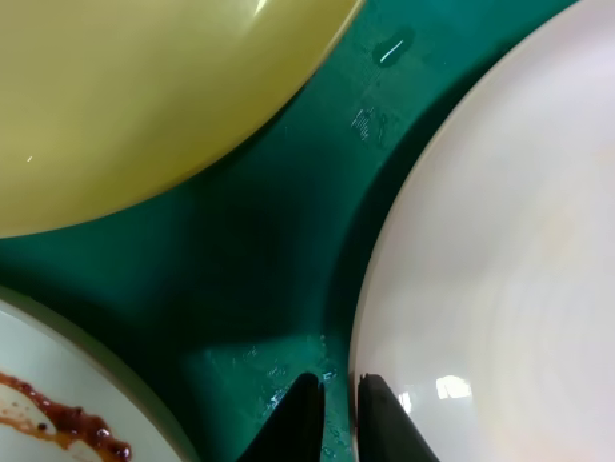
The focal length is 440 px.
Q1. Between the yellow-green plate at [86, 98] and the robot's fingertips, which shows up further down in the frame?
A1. In the frame, the robot's fingertips appear further down.

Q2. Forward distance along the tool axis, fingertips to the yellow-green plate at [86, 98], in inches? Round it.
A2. Around 1 in to go.

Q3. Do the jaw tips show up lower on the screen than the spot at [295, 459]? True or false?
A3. False.

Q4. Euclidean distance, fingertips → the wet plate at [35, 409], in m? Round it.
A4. About 0.08 m straight-line.

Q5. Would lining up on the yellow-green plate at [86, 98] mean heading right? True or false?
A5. False.

